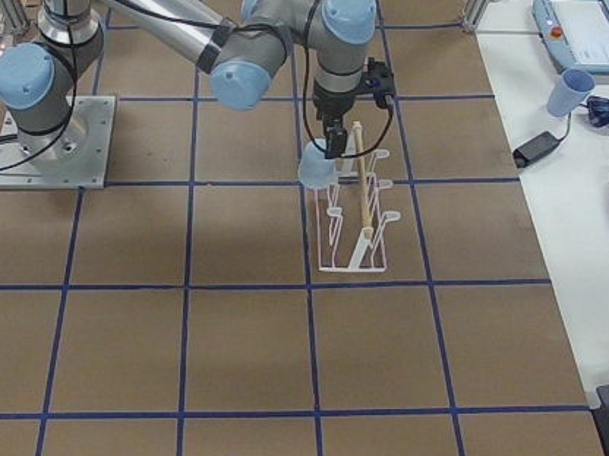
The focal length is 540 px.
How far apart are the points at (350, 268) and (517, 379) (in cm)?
35.3
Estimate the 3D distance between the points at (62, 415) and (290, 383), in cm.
40.7
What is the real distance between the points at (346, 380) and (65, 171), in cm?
72.9
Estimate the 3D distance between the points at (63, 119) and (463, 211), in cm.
86.3
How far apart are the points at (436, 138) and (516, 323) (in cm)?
44.3
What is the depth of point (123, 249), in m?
1.109
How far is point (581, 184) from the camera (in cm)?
126.4
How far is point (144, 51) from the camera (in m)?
1.384
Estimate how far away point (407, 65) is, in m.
1.353
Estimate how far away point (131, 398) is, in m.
0.961
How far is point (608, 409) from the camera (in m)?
0.947
